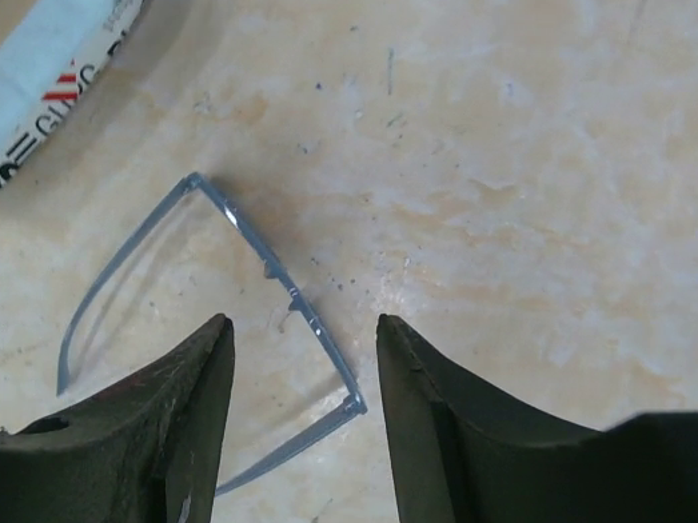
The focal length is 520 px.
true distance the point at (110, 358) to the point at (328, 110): 18 cm
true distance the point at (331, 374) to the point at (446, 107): 16 cm
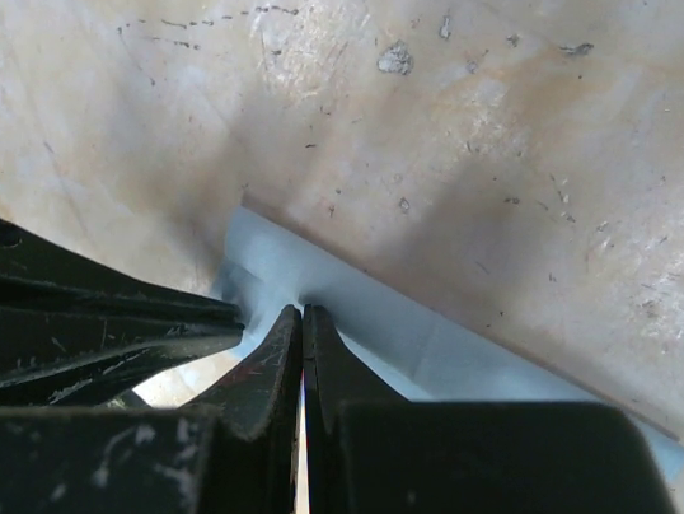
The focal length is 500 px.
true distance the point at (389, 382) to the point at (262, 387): 7 cm
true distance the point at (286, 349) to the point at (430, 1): 9 cm
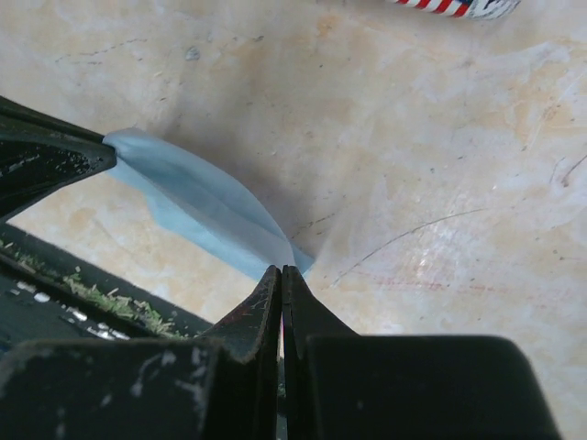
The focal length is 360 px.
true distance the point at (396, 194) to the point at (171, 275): 16 cm
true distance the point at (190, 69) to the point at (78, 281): 19 cm
